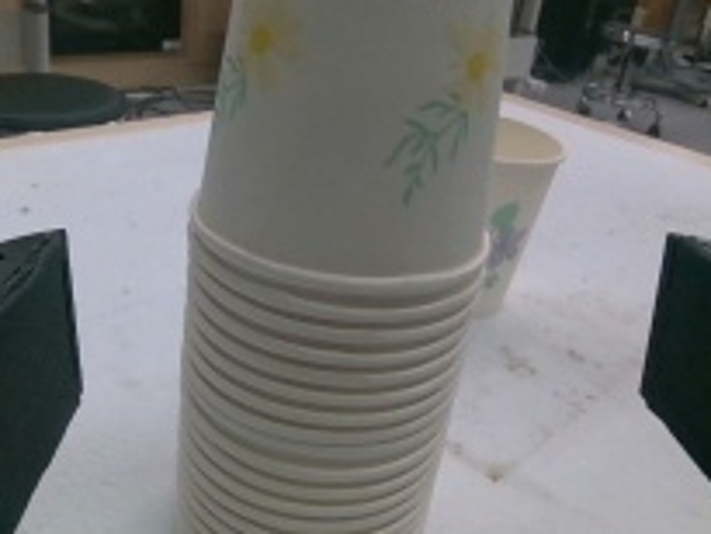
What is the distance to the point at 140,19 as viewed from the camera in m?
2.794

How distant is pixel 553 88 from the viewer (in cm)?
372.7

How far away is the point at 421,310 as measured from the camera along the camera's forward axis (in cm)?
16.0

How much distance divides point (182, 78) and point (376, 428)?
299.4 centimetres

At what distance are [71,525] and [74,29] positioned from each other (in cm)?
277.5

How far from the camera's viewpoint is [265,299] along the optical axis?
157mm

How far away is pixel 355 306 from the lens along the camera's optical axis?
155 mm

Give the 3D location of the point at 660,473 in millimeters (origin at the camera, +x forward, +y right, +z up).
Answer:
(277, 108, -74)

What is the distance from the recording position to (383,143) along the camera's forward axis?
0.143 meters

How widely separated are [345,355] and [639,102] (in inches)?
147.33

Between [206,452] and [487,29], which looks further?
[206,452]

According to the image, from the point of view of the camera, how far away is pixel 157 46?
2.878 m

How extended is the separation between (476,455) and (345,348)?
5.07 inches

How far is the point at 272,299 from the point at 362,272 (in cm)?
2.0

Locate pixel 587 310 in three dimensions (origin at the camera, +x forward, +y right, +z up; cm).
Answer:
(38.2, 11.4, -2.1)

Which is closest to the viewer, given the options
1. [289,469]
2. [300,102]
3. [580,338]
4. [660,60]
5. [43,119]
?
[300,102]

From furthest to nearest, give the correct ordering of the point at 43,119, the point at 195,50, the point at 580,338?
the point at 195,50 → the point at 43,119 → the point at 580,338

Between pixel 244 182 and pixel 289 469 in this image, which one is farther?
pixel 289 469

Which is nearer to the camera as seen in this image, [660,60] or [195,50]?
[195,50]

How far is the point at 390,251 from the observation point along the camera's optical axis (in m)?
0.152

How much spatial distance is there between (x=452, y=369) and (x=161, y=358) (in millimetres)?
148

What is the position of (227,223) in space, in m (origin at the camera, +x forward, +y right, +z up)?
(0.158, -0.027, 0.009)

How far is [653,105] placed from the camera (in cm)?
357.1
